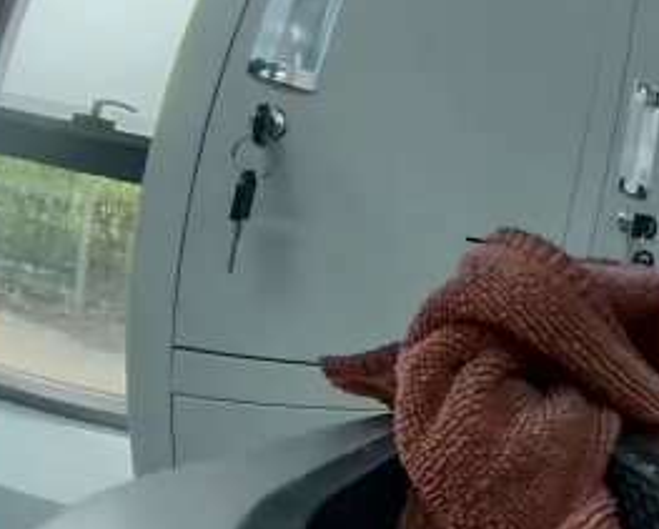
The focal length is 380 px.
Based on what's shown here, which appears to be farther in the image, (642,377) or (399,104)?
(399,104)

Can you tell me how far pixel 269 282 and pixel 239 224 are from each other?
3.8 centimetres

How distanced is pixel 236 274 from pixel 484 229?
16.4cm

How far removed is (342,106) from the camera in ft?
0.750

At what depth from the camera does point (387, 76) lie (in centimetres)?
22.7

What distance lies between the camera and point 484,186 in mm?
243

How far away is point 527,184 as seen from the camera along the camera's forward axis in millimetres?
246

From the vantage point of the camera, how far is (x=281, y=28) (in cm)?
21.8

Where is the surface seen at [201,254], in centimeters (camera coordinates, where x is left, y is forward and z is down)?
(7.6, 23.8, -0.5)

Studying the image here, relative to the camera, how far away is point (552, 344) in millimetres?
67

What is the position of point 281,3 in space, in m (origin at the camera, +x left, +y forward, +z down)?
(0.040, 0.215, -0.156)

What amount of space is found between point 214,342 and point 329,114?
155 mm

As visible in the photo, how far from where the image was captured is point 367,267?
0.246 metres

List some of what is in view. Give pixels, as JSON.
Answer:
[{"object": "bunched reddish-brown cloth", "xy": [537, 407]}]

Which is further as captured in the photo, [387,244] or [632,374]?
[387,244]

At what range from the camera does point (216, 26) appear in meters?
0.216

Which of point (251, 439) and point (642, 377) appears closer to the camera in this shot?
point (642, 377)

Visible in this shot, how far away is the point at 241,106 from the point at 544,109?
0.212 meters
